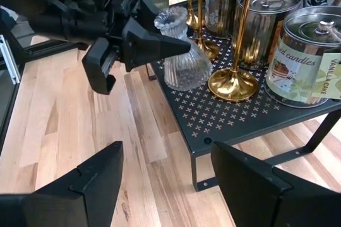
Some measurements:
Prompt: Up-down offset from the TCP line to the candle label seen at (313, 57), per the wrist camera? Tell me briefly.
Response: About 38 mm up.

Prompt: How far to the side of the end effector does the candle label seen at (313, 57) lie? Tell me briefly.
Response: Maybe 151 mm to the right.

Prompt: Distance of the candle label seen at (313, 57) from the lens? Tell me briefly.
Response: 202 mm, roughly.

